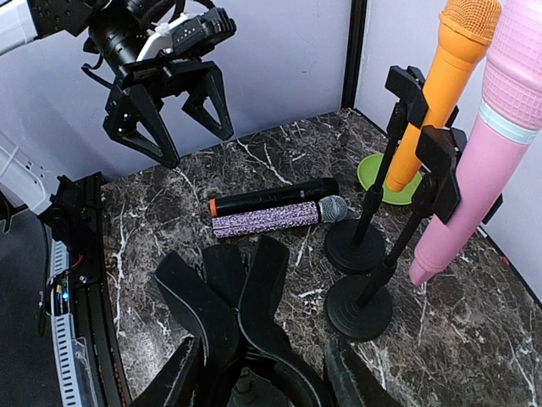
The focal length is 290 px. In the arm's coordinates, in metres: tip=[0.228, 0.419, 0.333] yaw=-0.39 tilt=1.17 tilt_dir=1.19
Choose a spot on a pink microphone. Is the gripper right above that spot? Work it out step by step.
Pink microphone: at (509, 120)
Spot straight below the gripper: (264, 351)
Error right in the image: about 0.117 m
Error up in the image: about 0.071 m
Image right, in the arm's axes = (cos(yaw), sin(yaw)) = (cos(-0.39), sin(-0.39)) = (0.925, -0.380)
Image up, in the arm's axes = (-sin(yaw), cos(yaw)) = (0.380, 0.925)
Move = error right * image right + error up * image up = 0.117 * (0.925, -0.380) + 0.071 * (0.380, 0.925) = (0.135, 0.021) m
New position = tip + move = (0.228, 0.419) + (0.135, 0.021) = (0.363, 0.440) m
Length of the move = sqrt(0.135^2 + 0.021^2) = 0.137 m
Lined up (within 0.02 m)? 0.137 >= 0.02, so no
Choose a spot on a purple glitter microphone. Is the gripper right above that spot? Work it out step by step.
Purple glitter microphone: at (330, 209)
Spot straight below the gripper: (264, 351)
Error right in the image: about 0.109 m
Error up in the image: about 0.296 m
Image right, in the arm's axes = (cos(yaw), sin(yaw)) = (cos(-0.39), sin(-0.39)) = (0.925, -0.380)
Image up, in the arm's axes = (-sin(yaw), cos(yaw)) = (0.380, 0.925)
Move = error right * image right + error up * image up = 0.109 * (0.925, -0.380) + 0.296 * (0.380, 0.925) = (0.213, 0.232) m
New position = tip + move = (0.228, 0.419) + (0.213, 0.232) = (0.441, 0.651) m
Length of the move = sqrt(0.213^2 + 0.232^2) = 0.315 m
Lined up (within 0.02 m)? 0.315 >= 0.02, so no
